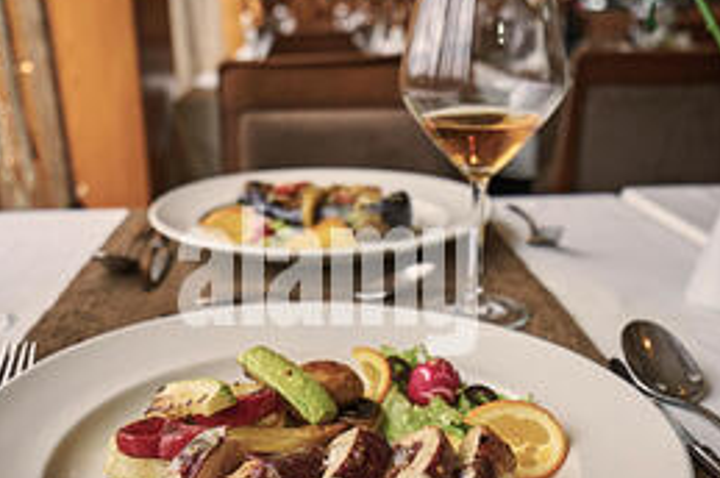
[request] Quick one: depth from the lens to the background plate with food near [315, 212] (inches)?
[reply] 31.9 inches.
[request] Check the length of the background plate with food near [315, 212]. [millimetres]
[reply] 272 millimetres.
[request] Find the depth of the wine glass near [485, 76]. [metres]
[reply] 0.604 metres.
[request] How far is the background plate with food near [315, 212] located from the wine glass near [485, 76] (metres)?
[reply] 0.243 metres.
